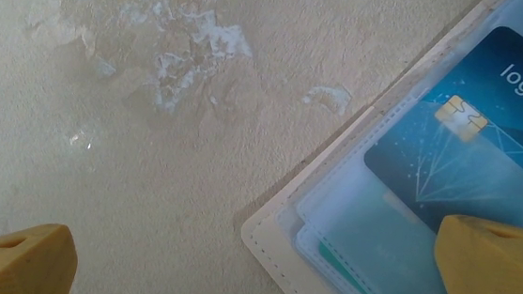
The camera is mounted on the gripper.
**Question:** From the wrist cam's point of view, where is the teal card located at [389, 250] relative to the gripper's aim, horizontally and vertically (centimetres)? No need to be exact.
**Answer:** right by 4, down by 1

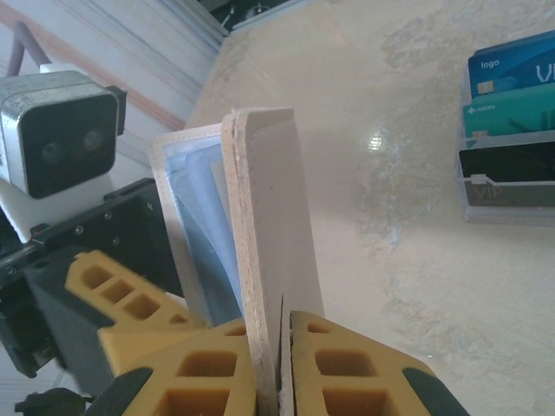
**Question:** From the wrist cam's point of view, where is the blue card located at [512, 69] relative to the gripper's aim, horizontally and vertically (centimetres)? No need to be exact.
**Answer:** right by 18, up by 5

